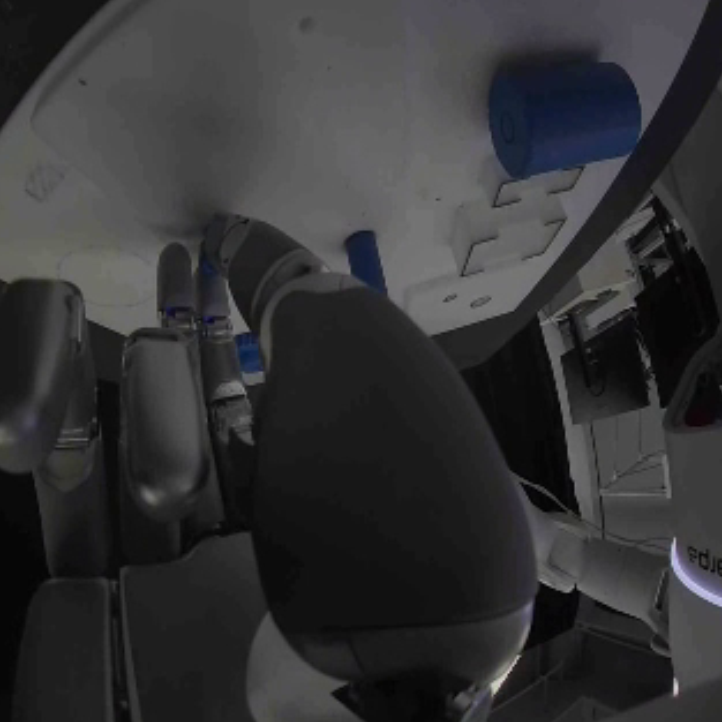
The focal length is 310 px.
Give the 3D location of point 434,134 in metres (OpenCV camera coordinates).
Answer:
(0.035, -0.076, 0.121)

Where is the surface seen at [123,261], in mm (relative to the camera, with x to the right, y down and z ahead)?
(-122, -42, 125)

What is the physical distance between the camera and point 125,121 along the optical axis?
5.9cm

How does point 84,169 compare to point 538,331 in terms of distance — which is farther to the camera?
point 538,331

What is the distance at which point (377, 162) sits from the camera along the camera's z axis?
4.39 inches

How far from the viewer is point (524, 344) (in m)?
1.43

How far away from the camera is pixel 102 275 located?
0.13m

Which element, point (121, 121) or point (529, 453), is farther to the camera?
point (529, 453)

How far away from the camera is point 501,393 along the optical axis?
140.5 cm

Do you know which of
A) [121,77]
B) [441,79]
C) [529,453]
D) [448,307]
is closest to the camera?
[121,77]

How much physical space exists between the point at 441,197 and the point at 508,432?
1406 millimetres

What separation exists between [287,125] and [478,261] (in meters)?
0.15

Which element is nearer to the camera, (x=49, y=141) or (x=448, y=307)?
(x=49, y=141)

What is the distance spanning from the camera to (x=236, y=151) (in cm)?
8.6

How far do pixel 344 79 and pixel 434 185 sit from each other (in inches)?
3.36

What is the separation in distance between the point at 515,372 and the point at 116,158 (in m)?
1.57

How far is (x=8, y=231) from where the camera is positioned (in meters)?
0.07

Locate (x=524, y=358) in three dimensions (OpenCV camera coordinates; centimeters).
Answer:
(78.8, -0.4, 141.8)

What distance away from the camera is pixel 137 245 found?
12.0 centimetres

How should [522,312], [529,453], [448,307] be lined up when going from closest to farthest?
[448,307] → [522,312] → [529,453]

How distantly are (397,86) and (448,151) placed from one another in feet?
0.18

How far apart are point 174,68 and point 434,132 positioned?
0.10 meters

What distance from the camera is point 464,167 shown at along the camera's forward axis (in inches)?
5.68
